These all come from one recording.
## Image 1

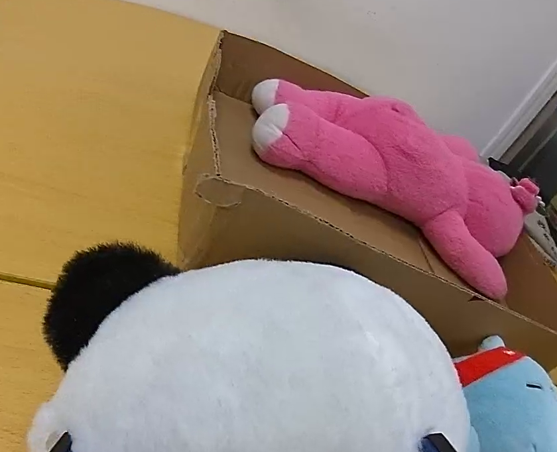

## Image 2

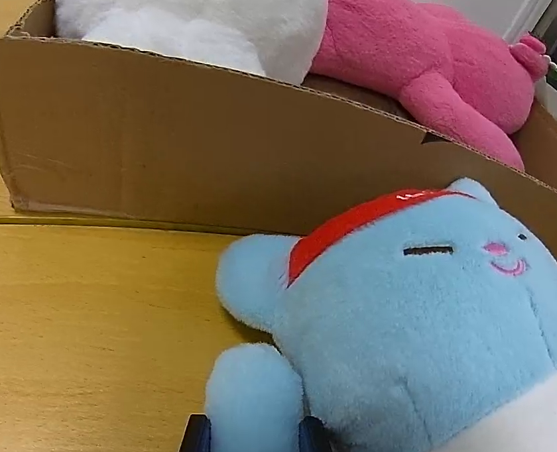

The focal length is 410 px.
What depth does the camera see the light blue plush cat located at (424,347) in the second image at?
Its depth is about 9.6 centimetres.

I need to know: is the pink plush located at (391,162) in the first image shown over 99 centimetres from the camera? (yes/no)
No.

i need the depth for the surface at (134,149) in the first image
33.9 centimetres from the camera.

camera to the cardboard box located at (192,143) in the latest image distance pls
It's about 15.4 centimetres away.

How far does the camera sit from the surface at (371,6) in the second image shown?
The depth is 29.3 centimetres.

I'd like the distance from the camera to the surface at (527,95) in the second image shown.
Somewhere near 35.0 centimetres.

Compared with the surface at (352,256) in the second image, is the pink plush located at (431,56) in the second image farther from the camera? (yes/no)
Yes.

